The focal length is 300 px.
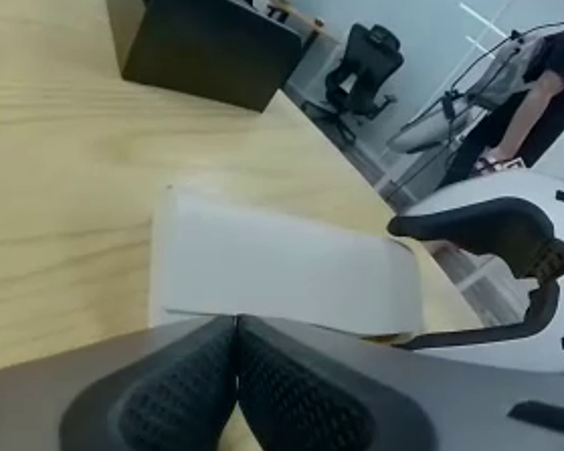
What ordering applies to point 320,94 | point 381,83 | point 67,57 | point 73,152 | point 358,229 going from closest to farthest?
point 73,152 → point 67,57 → point 358,229 → point 381,83 → point 320,94

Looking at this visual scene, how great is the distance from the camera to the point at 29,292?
8.9 centimetres

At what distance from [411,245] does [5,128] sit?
33.7 cm

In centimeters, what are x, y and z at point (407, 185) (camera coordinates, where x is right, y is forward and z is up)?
(124.7, 298.3, 37.2)

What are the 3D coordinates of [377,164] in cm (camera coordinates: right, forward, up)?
(101.2, 318.2, 61.7)

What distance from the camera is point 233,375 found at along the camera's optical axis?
112 millimetres

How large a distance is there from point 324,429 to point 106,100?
204 mm

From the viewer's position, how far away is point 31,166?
11.3 centimetres

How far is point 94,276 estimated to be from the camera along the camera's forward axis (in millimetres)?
109

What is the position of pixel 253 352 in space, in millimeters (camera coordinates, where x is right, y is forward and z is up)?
(-9, 106, -45)

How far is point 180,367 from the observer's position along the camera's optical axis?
82 mm

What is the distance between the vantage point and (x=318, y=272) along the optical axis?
0.152 m

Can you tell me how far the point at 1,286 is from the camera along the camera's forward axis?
0.273 ft

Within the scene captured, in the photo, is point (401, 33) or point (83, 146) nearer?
point (83, 146)

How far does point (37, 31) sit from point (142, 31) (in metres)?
0.097

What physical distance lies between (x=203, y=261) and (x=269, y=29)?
19.7 cm

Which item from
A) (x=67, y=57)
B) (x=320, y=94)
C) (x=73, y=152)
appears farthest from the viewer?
(x=320, y=94)

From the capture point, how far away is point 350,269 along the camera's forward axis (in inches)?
6.54

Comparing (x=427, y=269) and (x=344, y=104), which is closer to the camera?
(x=427, y=269)

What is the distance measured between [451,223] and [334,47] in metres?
3.305

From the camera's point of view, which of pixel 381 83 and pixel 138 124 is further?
pixel 381 83

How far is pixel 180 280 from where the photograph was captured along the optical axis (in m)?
0.115

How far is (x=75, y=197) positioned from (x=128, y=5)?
17.9 centimetres
